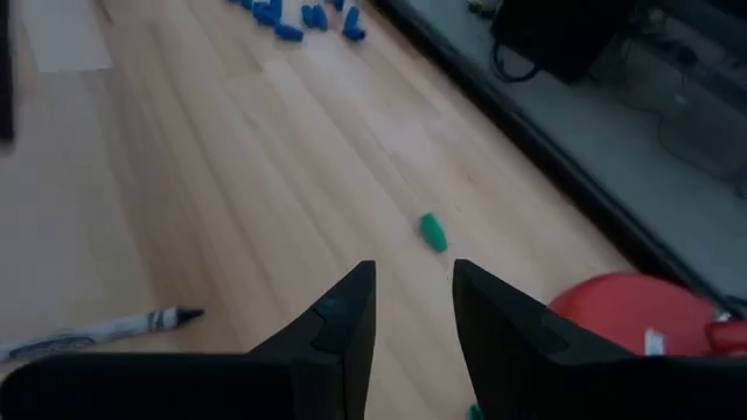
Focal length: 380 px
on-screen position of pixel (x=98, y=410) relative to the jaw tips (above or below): below
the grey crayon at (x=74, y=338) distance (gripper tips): 152 millimetres
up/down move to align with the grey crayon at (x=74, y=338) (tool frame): 51 millimetres down
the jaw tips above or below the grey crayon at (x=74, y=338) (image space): above
